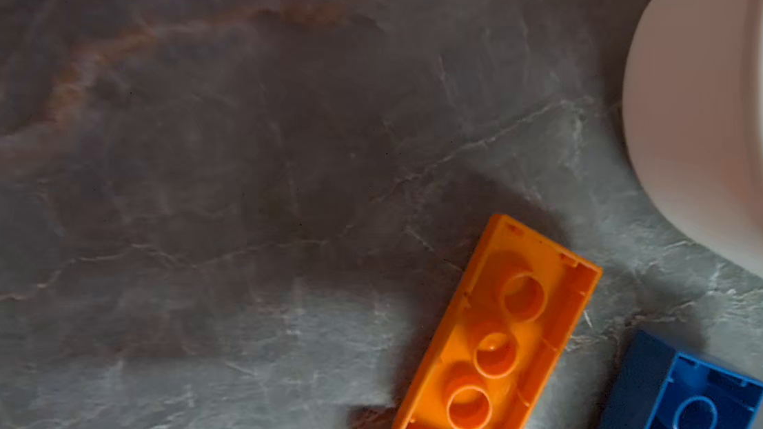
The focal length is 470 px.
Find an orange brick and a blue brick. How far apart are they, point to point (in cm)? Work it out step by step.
Orange brick: pixel (527, 285), depth ≈ 12.8 cm
Blue brick: pixel (679, 414), depth ≈ 13.1 cm
Offset in the image plane ≈ 5.5 cm
Depth offset = 13.1 - 12.8 = 0.3 cm
Distance = √(offset in the image plane² + depth offset²) = √(5.5² + 0.3²) = 5.5 cm
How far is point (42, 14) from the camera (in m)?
0.107
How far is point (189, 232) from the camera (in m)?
0.120
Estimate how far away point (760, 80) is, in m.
0.067
